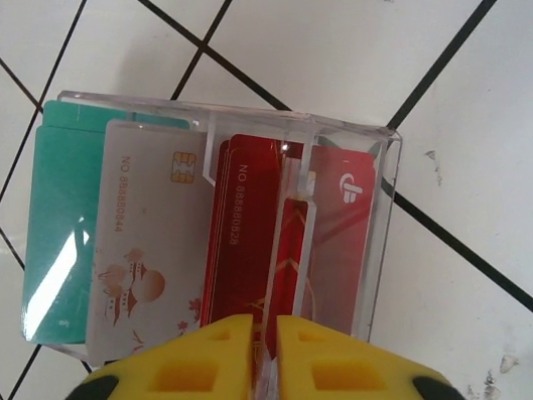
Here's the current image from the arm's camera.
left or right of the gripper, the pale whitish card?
Left!
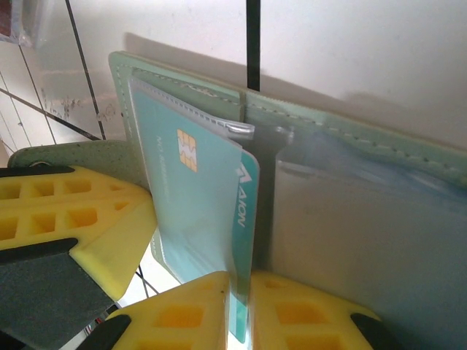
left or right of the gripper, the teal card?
Left!
